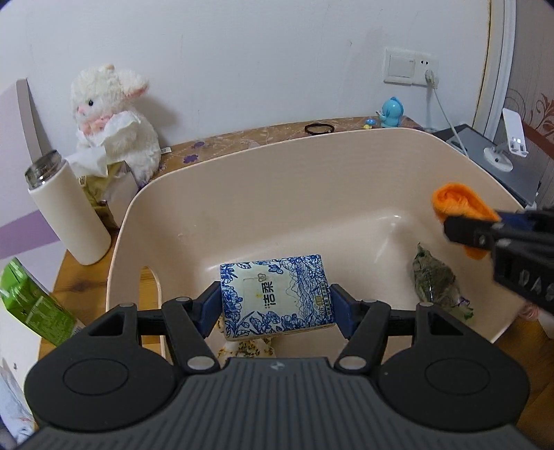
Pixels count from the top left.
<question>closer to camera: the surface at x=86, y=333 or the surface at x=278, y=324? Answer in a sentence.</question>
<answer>It looks like the surface at x=86, y=333 is nearer.</answer>
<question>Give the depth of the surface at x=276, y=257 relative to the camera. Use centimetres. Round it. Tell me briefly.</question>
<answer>About 27 centimetres.</answer>
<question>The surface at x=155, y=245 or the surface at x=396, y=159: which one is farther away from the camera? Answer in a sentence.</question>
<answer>The surface at x=396, y=159 is further away.</answer>
